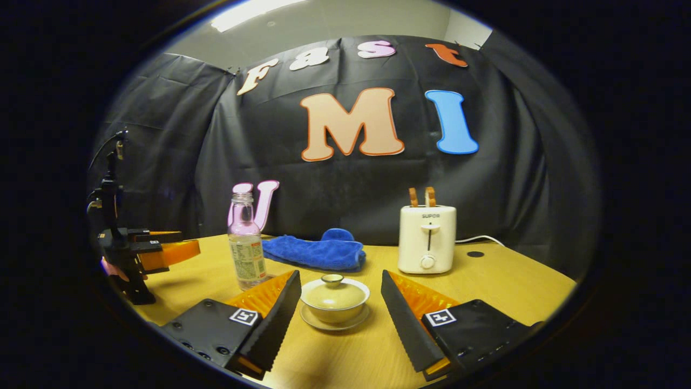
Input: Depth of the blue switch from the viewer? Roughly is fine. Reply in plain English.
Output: The camera can't see the blue switch from here.
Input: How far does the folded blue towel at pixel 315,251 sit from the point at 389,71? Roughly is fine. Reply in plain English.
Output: Estimated: 0.86 m.
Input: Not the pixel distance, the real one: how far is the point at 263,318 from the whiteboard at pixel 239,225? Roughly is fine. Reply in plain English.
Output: I can't spot any whiteboard.
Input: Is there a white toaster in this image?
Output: Yes
